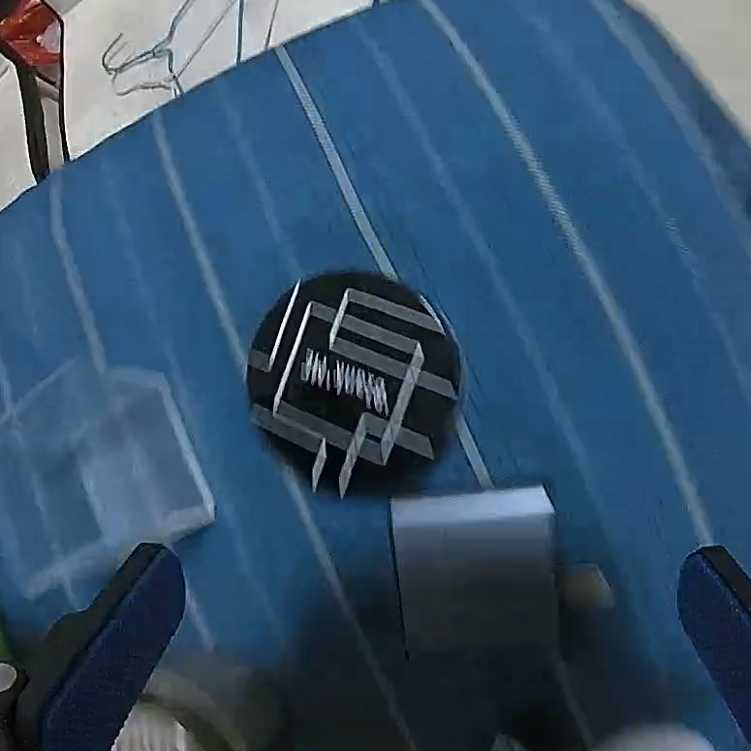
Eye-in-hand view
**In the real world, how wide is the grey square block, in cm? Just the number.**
5.1

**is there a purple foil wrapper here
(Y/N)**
N.

